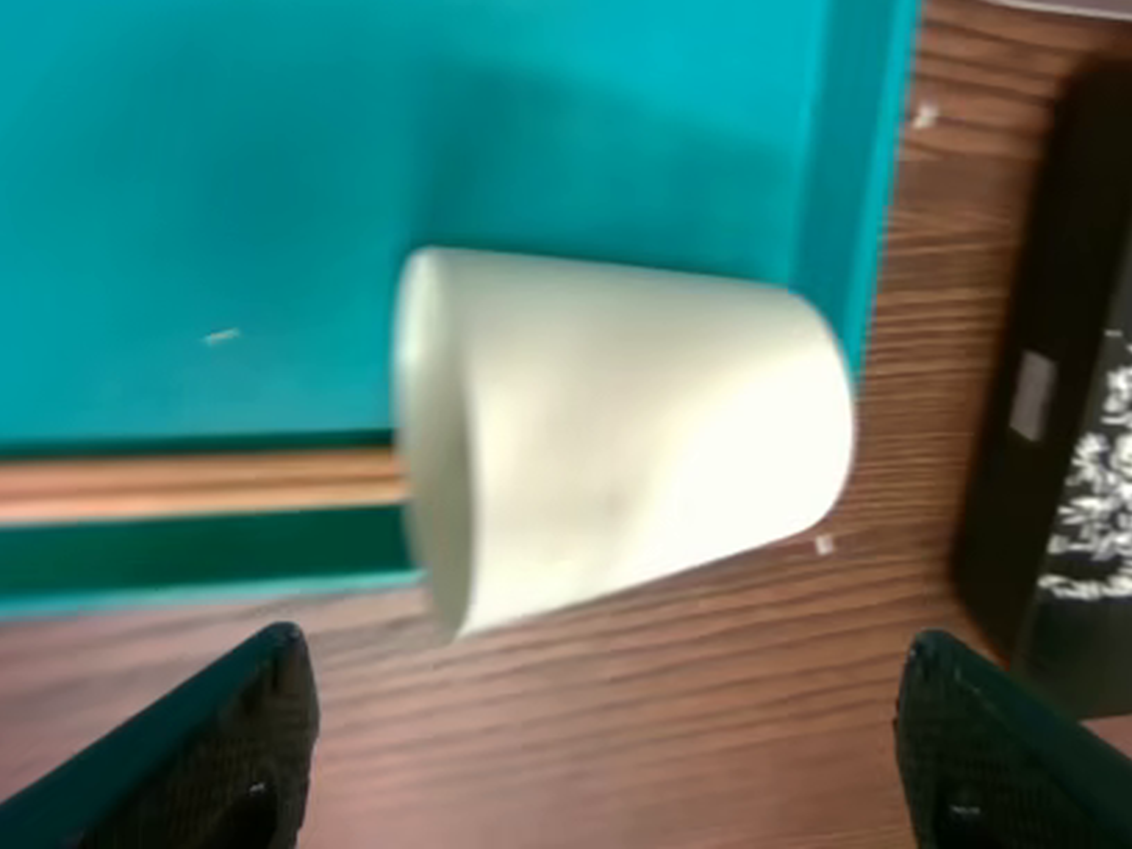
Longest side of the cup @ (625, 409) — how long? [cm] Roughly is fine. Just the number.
10
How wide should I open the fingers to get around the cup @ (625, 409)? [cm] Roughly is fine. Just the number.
6
